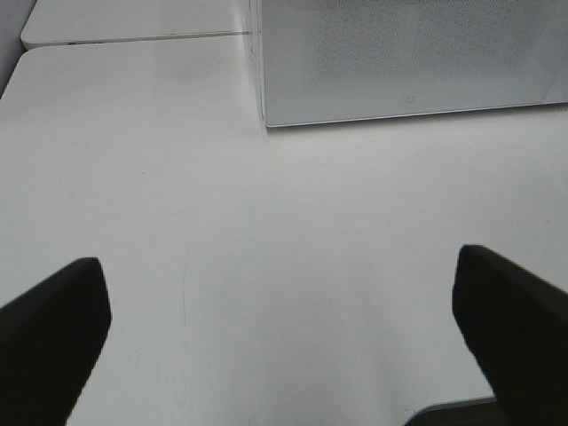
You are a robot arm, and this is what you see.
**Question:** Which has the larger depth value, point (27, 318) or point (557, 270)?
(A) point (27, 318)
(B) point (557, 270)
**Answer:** B

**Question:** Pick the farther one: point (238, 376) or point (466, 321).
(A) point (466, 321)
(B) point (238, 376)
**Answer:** B

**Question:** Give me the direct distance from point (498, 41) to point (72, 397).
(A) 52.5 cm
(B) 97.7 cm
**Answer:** A

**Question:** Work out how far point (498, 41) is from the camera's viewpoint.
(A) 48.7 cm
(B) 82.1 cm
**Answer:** A

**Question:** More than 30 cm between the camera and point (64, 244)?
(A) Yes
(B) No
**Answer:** A

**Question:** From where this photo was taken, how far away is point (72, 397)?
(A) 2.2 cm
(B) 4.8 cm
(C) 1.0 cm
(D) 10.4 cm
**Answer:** D

